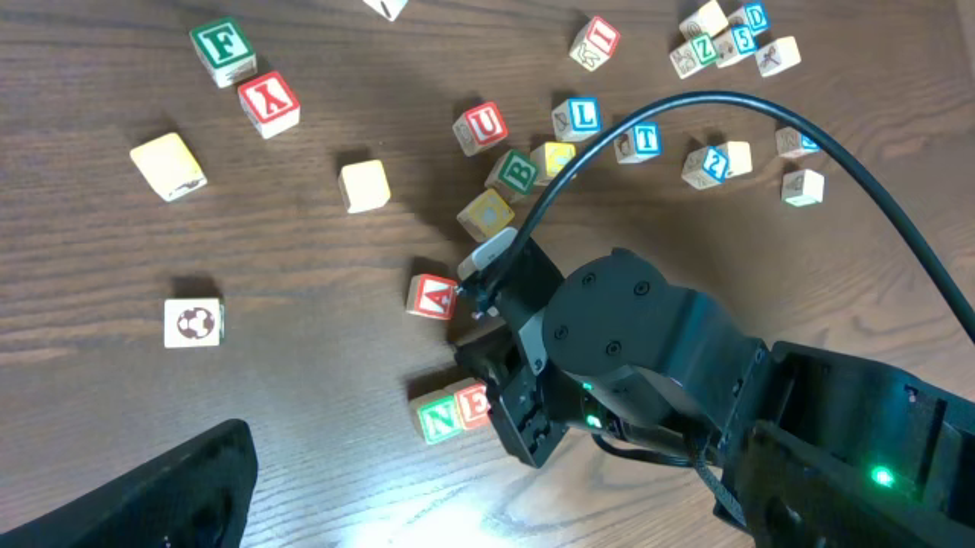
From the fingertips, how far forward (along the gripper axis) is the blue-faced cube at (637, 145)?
395 millimeters.
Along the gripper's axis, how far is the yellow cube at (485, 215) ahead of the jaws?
307 millimeters.
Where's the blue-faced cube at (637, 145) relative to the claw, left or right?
Right.
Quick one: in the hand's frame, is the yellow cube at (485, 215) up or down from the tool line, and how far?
60 millimeters down.
